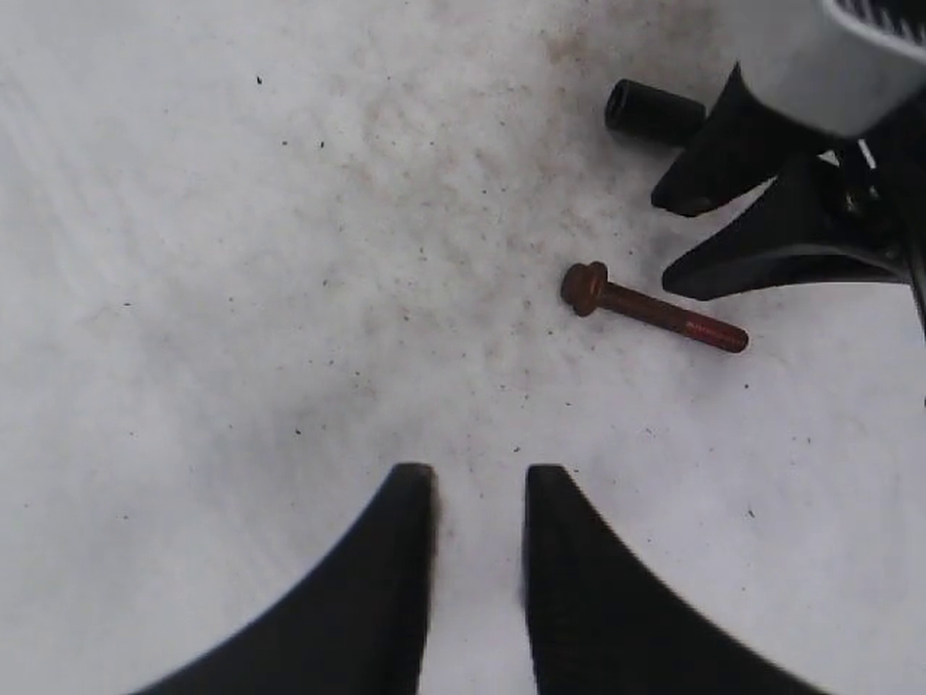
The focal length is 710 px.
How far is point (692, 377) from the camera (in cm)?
26.6
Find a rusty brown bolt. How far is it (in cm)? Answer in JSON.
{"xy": [651, 307], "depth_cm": 25.7}
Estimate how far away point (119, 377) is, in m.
0.22
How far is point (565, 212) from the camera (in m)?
0.27
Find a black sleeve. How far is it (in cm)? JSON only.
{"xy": [654, 110], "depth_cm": 26.5}
